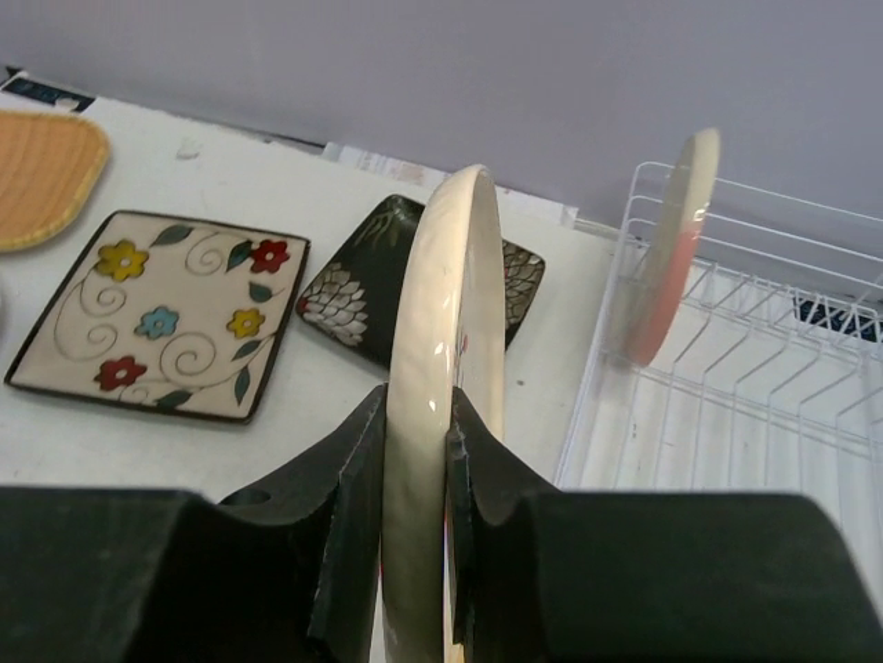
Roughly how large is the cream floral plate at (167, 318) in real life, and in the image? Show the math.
Real size ~ 21.6 cm
Edge pixels: (53, 294), (282, 334)
Size in pixels = sqrt((282 - 53)**2 + (334 - 294)**2) = 232 px
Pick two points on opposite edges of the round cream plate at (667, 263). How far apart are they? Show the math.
Real size ~ 19.6 cm
Edge pixels: (637, 363), (708, 128)
Size in pixels = sqrt((708 - 637)**2 + (363 - 128)**2) = 245 px
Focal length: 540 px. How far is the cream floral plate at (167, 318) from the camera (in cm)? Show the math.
Distance = focal length * real size / size in pixels = 540 * 21.6 / 232 = 50.3 cm
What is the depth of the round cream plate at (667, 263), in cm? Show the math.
Distance = focal length * real size / size in pixels = 540 * 19.6 / 245 = 43.2 cm
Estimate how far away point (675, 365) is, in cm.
53.7
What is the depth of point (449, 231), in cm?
13.4
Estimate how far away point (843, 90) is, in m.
0.473
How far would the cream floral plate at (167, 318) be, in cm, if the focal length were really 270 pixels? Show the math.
Distance = focal length * real size / size in pixels = 270 * 21.6 / 232 = 25.1 cm
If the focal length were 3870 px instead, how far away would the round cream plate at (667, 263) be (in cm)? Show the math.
Distance = focal length * real size / size in pixels = 3870 * 19.6 / 245 = 309.6 cm
